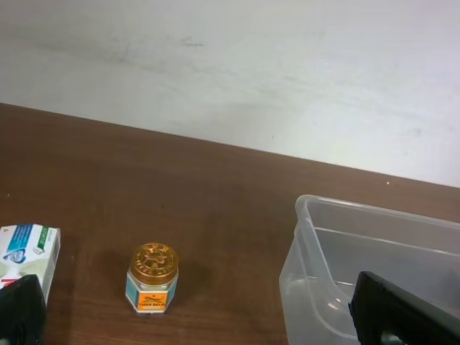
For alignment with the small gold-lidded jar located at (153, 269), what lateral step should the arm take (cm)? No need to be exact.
Roughly 4 cm left for the small gold-lidded jar located at (153, 269).
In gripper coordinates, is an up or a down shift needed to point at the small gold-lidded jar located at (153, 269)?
In the end effector's frame, the vertical direction toward the small gold-lidded jar located at (153, 269) is down.
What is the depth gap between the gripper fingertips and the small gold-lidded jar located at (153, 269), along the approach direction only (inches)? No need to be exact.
About 5 in along the axis.
